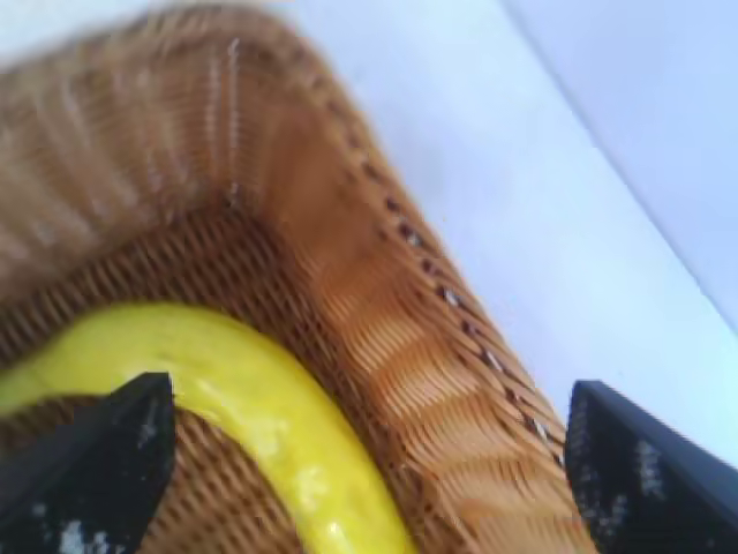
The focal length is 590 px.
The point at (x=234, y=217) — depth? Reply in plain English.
It's 11.8 inches away.
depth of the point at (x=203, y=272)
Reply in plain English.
Somewhere near 11.4 inches.
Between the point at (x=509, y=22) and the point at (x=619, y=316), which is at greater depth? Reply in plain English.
The point at (x=509, y=22) sits farther back.
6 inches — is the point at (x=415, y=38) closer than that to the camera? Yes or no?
No
